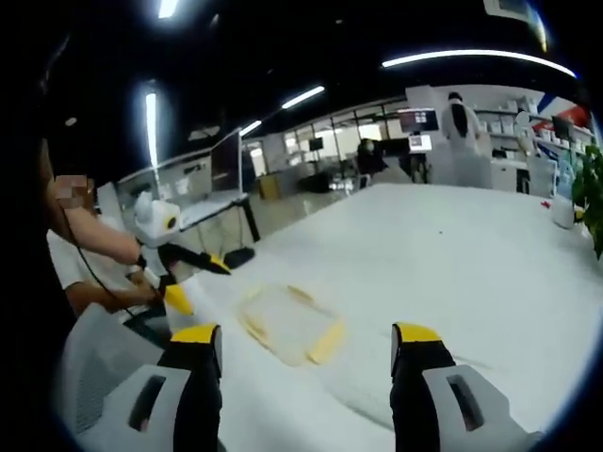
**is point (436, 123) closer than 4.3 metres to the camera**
yes

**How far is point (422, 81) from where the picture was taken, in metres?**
That's 2.966 metres.

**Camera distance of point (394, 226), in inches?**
21.1 inches, roughly.

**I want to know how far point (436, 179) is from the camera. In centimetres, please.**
I'd estimate 268.6 centimetres.

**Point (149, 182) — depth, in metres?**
Maybe 3.624 metres.

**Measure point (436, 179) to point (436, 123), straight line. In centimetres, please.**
Close to 96.3 centimetres.

